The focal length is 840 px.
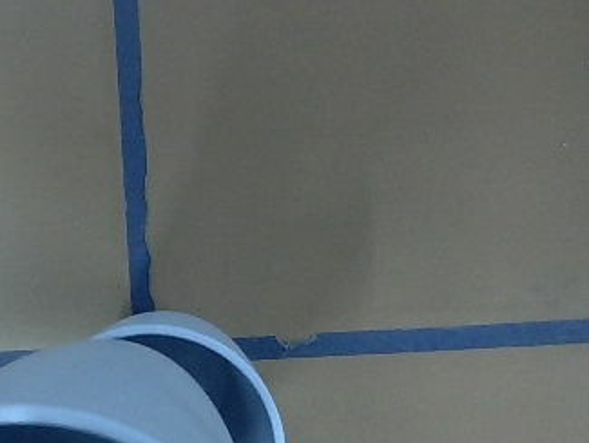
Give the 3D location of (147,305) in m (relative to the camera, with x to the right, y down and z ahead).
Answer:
(-0.060, 0.035, 0.340)

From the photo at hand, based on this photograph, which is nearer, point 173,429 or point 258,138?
point 173,429

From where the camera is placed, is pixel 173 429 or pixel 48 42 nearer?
pixel 173 429

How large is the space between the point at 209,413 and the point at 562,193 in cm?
19.1

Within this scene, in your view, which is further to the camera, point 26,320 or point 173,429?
point 26,320

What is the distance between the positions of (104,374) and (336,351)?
0.596ft

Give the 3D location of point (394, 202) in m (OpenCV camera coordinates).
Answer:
(0.039, -0.007, 0.347)

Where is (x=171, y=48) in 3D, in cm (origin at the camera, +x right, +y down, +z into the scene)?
(-4.9, -6.9, 33.7)

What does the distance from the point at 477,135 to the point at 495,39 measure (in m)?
0.038

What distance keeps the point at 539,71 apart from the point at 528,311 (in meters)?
0.095

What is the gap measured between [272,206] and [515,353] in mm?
116

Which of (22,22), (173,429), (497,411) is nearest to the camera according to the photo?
(173,429)

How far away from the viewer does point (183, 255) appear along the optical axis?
341mm

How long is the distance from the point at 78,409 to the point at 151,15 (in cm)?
23.5

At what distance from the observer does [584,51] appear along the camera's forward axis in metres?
0.351

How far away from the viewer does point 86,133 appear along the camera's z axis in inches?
13.20

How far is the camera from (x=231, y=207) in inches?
13.45

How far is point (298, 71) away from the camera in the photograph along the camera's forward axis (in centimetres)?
34.2

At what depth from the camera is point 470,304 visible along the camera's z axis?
35.1 cm

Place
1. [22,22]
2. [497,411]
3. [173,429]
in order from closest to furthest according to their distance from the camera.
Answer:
[173,429]
[22,22]
[497,411]

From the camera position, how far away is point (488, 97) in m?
0.348

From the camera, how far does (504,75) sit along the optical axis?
0.348 metres

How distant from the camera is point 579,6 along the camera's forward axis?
13.77 inches
